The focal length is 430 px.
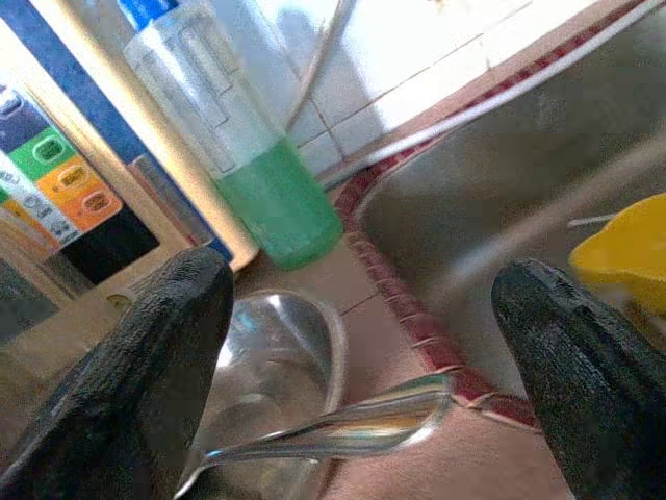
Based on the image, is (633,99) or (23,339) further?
(633,99)

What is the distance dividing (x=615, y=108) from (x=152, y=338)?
0.473m

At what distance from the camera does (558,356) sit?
7.5cm

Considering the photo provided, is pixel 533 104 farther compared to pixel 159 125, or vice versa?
pixel 533 104

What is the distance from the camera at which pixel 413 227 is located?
1.291ft

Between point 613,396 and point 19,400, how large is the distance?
281 millimetres

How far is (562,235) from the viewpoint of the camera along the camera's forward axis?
399mm

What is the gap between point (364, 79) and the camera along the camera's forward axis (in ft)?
1.426

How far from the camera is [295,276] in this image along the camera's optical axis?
29.0cm

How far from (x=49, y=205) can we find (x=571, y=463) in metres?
0.291

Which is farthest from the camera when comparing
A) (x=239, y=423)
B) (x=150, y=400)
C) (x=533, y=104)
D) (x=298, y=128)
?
(x=298, y=128)

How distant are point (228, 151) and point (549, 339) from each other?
223mm

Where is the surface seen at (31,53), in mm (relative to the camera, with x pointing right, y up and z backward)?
(-165, 108, -224)

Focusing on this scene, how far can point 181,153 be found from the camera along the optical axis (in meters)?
0.260

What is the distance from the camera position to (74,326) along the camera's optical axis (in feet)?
0.807

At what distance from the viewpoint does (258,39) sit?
40.3 cm

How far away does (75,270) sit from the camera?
26.6cm

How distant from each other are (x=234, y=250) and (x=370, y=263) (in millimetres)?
98

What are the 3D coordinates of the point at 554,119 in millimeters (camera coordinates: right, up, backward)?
(206, 126, -393)

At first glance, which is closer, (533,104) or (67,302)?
(67,302)

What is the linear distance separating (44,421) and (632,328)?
0.293 feet

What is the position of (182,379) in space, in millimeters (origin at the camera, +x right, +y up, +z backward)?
(-27, -22, -72)

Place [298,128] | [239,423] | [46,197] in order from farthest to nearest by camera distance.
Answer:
[298,128]
[46,197]
[239,423]
